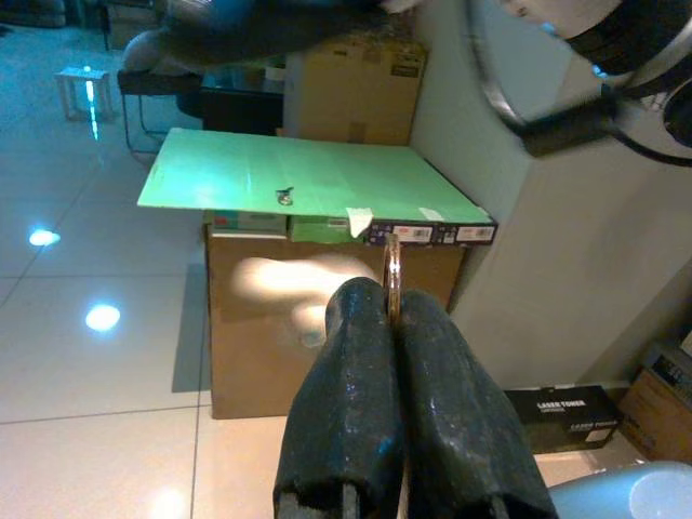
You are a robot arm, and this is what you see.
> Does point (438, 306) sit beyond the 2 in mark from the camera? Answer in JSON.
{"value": true}
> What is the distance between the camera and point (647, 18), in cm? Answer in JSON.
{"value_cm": 19.6}
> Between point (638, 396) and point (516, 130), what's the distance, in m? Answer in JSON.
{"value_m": 1.233}
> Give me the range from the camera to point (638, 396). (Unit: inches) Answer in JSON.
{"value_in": 44.0}
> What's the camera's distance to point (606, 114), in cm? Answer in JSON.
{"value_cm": 14.4}
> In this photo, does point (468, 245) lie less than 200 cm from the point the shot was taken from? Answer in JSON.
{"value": true}
